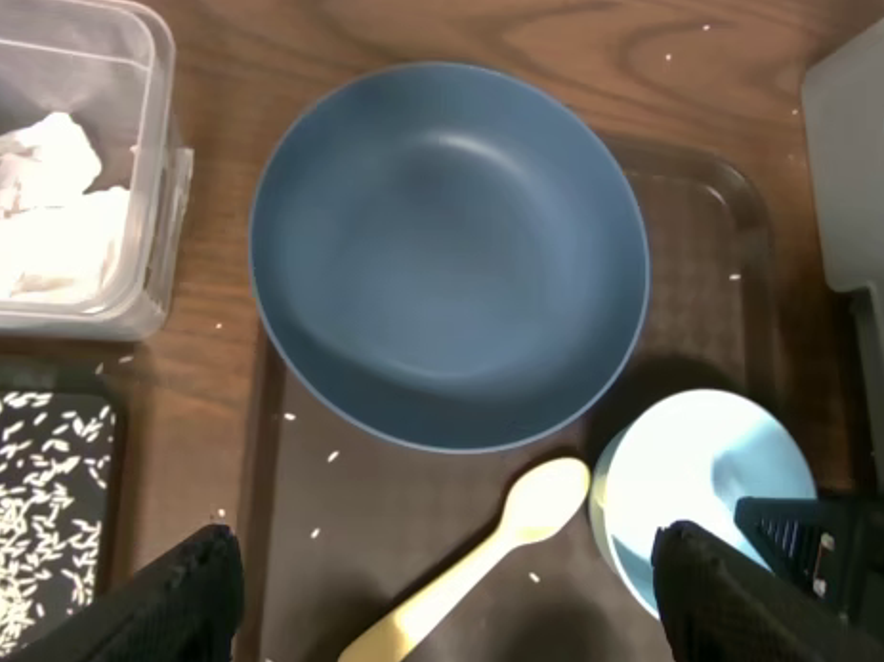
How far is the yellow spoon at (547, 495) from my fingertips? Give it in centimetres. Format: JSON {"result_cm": 25}
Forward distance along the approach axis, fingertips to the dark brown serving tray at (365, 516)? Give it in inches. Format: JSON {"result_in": 7}
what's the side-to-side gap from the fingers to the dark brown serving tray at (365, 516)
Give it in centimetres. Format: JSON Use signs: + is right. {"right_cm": -4}
